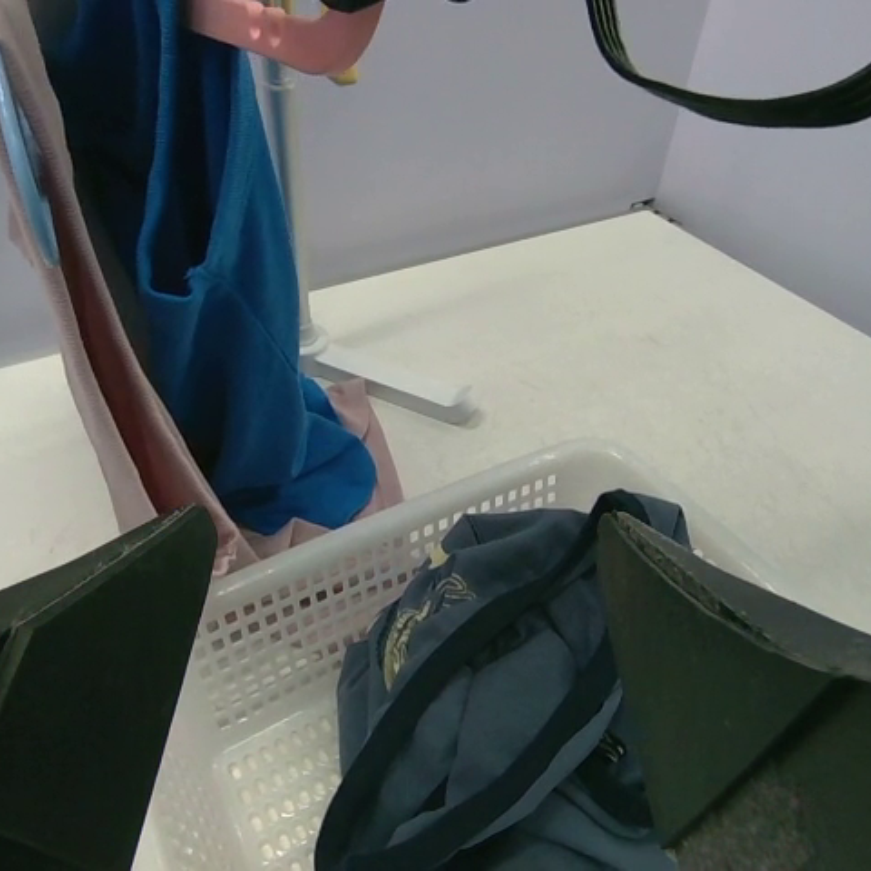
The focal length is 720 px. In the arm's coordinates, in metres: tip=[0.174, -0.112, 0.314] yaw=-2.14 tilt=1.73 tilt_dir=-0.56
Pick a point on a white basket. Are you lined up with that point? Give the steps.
White basket: at (245, 784)
Going straight down, the gripper lands: below the picture
Error right in the picture: about -0.078 m
Error up in the picture: about 0.068 m
Picture right, in the arm's axes = (cos(yaw), sin(yaw)) = (cos(-2.14), sin(-2.14)) = (-0.539, -0.842)
Picture up, in the arm's axes = (-sin(yaw), cos(yaw)) = (0.842, -0.539)
Move = error right * picture right + error up * picture up = -0.078 * (-0.539, -0.842) + 0.068 * (0.842, -0.539) = (0.099, 0.029) m
New position = tip + move = (0.174, -0.112) + (0.099, 0.029) = (0.273, -0.083) m
Length of the move = sqrt(0.099^2 + 0.029^2) = 0.103 m
Lined up (within 0.02 m)? 0.103 >= 0.02, so no
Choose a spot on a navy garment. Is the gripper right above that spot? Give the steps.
Navy garment: at (166, 131)
Going straight down, the gripper lands: below the picture
Error right in the picture: about -0.114 m
Error up in the picture: about 0.223 m
Picture right, in the arm's axes = (cos(yaw), sin(yaw)) = (cos(-2.14), sin(-2.14)) = (-0.539, -0.842)
Picture up, in the arm's axes = (-sin(yaw), cos(yaw)) = (0.842, -0.539)
Move = error right * picture right + error up * picture up = -0.114 * (-0.539, -0.842) + 0.223 * (0.842, -0.539) = (0.249, -0.024) m
New position = tip + move = (0.174, -0.112) + (0.249, -0.024) = (0.423, -0.136) m
Length of the move = sqrt(0.249^2 + (-0.024)^2) = 0.250 m
Lined up (within 0.02 m)? 0.250 >= 0.02, so no
